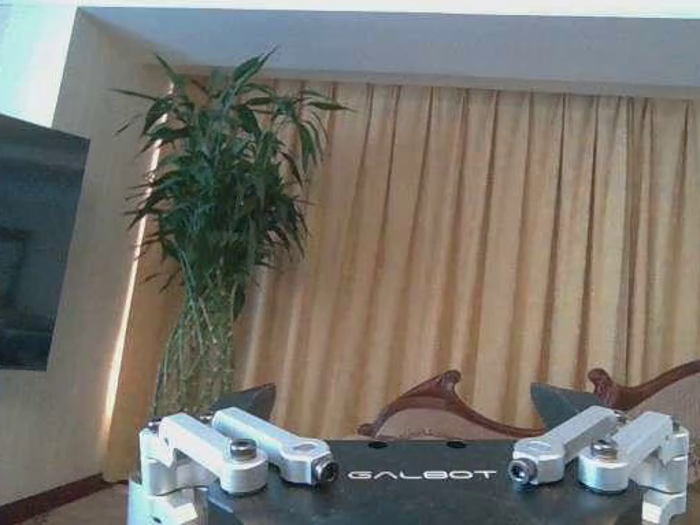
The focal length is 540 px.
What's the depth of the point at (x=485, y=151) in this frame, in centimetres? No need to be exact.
278 centimetres

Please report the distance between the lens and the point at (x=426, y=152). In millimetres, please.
2850 millimetres

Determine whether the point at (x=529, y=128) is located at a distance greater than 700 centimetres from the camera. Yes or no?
No

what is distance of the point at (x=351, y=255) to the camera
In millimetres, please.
2839 millimetres

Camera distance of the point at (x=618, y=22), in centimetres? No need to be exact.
198 centimetres

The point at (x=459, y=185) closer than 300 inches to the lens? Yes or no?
Yes

